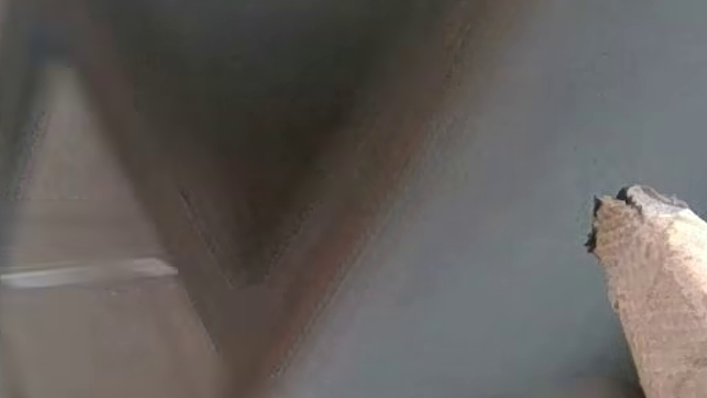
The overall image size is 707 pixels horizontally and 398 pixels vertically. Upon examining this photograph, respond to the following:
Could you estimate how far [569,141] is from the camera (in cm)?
26.8

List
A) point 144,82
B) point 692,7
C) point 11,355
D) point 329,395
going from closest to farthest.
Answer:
point 692,7
point 329,395
point 144,82
point 11,355

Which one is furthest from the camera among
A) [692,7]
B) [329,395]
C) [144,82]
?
[144,82]

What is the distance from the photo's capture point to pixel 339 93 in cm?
51.0

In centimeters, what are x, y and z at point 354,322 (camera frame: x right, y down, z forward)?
(0.0, 4.0, 29.7)

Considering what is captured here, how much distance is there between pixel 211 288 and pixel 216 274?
0.033 feet

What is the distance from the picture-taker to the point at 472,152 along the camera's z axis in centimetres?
25.4

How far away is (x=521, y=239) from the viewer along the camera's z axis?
0.975ft

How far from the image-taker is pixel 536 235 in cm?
30.0

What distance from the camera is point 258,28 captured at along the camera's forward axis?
20.71 inches

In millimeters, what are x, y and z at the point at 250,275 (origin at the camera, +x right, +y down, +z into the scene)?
(-43, 32, 370)

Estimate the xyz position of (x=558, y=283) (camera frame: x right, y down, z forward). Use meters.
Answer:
(0.071, 0.030, 0.333)

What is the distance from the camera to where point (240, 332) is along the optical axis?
36.3 centimetres

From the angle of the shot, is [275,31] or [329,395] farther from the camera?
[275,31]

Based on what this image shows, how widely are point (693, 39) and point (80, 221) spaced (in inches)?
38.00

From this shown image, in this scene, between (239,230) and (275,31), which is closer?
(239,230)

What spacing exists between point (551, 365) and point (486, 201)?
144 millimetres

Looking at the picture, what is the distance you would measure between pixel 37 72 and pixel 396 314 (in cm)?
39.2

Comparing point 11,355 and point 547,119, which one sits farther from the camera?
point 11,355

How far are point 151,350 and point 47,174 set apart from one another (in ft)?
0.996

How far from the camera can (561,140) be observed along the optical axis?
0.267 m

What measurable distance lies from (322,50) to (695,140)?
10.83 inches

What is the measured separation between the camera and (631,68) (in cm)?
25.7
